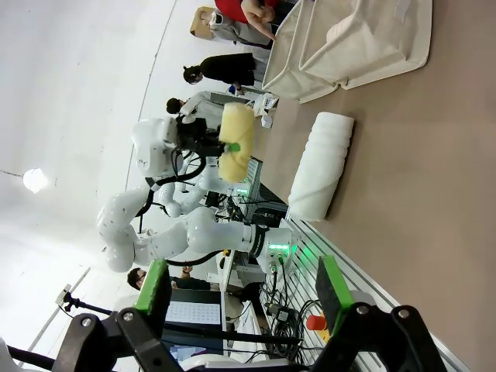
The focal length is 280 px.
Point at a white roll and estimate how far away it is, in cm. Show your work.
Pixel: (319, 172)
Endpoints: (303, 219), (338, 115)
Span in pixels = √((338 - 303)² + (219 - 115)²) = 110 px
Physical span ≈ 21.1 cm
Depth = focal length × physical span / span in pixels = 280 × 21.1 / 110 = 53.7 cm
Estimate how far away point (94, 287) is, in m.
3.42
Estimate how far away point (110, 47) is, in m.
4.51
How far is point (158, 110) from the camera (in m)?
4.97
